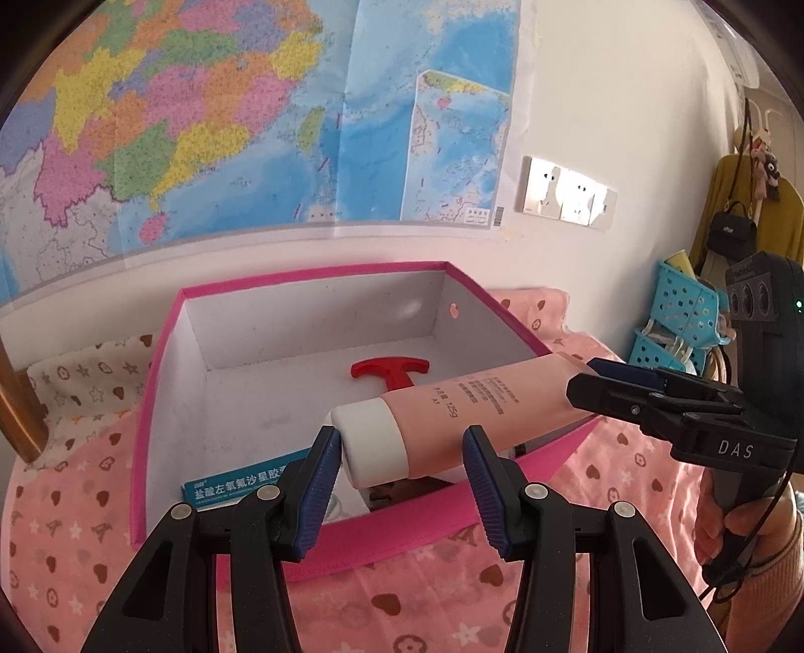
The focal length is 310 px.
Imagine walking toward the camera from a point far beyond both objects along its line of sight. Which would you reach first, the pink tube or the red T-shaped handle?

the red T-shaped handle

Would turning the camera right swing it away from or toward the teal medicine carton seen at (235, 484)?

away from

